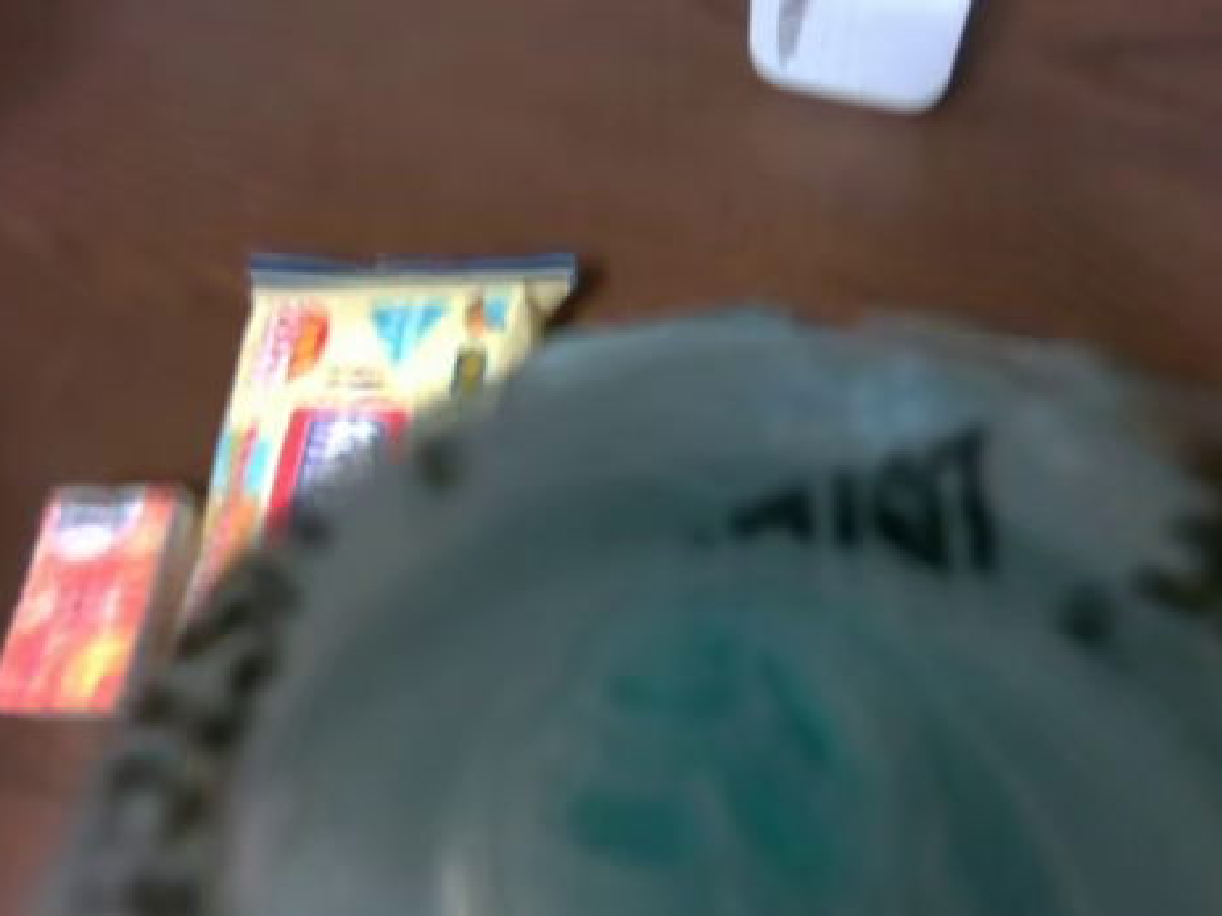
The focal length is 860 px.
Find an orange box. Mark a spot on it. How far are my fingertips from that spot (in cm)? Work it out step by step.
Where the fingertips would meet: at (684, 785), depth ≈ 9.5 cm
Orange box: at (117, 537), depth ≈ 29.7 cm
Ahead = object depth − fingertip depth = 29.7 − 9.5 = 20.2 cm
Right of the fingertips ≈ -19.9 cm
Down from the fingertips ≈ -1.2 cm
Total distance = √(ahead² + right² + down²) = √(20.2² + (-19.9)² + (-1.2)²) = 28.4 cm
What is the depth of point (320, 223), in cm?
37.4
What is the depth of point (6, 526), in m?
0.328
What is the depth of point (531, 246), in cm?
36.4
